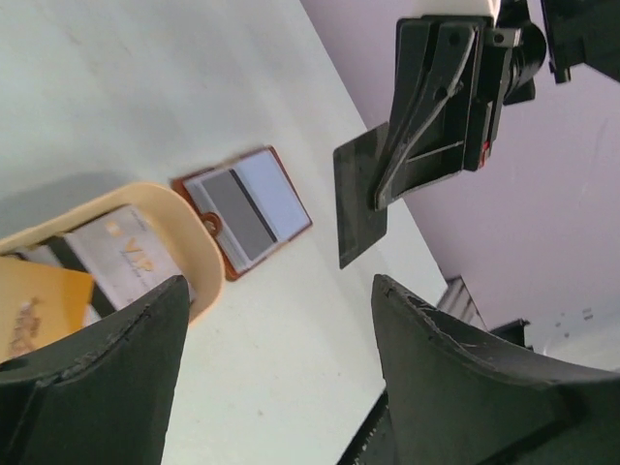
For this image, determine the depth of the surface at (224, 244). 36.6 cm.
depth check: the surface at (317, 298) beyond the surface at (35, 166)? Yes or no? Yes.
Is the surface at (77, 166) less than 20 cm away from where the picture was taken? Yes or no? No.
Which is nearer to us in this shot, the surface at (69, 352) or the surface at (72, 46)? The surface at (69, 352).
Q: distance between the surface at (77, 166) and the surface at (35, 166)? 3.0 cm.
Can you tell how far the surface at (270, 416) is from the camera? 34.6 cm.
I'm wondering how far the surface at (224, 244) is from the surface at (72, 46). 20.8 cm.
